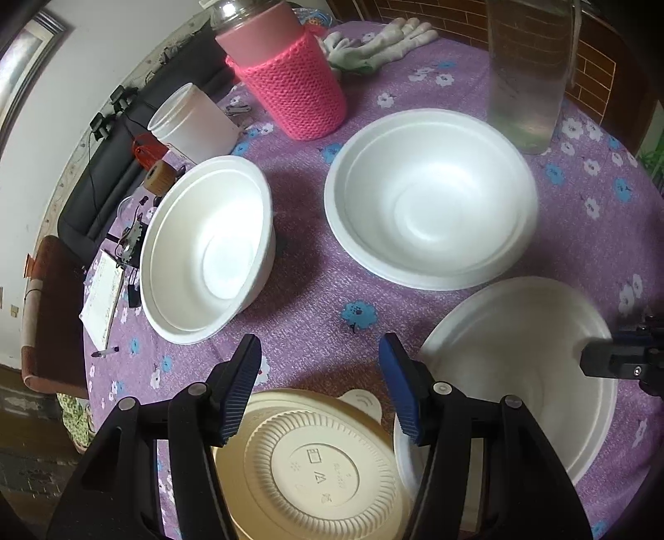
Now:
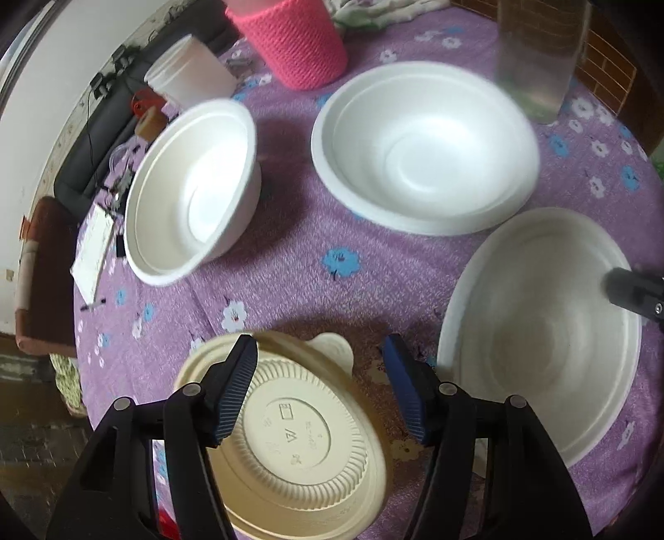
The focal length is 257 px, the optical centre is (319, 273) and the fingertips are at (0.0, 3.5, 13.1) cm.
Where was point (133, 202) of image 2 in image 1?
[147, 258]
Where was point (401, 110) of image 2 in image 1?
[405, 160]
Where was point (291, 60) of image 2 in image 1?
[294, 112]
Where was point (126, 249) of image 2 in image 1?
[144, 305]
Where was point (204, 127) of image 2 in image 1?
[214, 183]
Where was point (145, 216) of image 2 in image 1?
[160, 273]
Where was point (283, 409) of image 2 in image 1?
[311, 454]
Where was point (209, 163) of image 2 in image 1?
[221, 219]
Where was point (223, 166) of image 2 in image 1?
[236, 222]
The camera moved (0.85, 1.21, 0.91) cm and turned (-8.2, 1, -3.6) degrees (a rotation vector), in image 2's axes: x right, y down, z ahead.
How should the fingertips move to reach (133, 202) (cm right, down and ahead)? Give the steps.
In image 1: (147, 258)
Lens distortion: too large to triangulate
Estimated depth ≈ 18.1 cm
Right of the camera ≈ -16.7 cm
Down from the camera ≈ -6.3 cm
From the fingertips = (right, down, depth) − fingertips = (-16.7, -6.3, 18.1) − (0.0, 3.5, 13.1) = (-16.7, -9.8, 5.0) cm
Between the fingers? no
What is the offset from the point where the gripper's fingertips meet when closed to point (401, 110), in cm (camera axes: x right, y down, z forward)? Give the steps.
In image 1: (405, 160)
Lens distortion: too large to triangulate
Estimated depth ≈ 14.5 cm
Right of the camera ≈ 5.7 cm
Down from the camera ≈ -11.2 cm
From the fingertips = (right, down, depth) − fingertips = (5.7, -11.2, 14.5) − (0.0, 3.5, 13.1) = (5.7, -14.7, 1.4) cm
Between the fingers? no
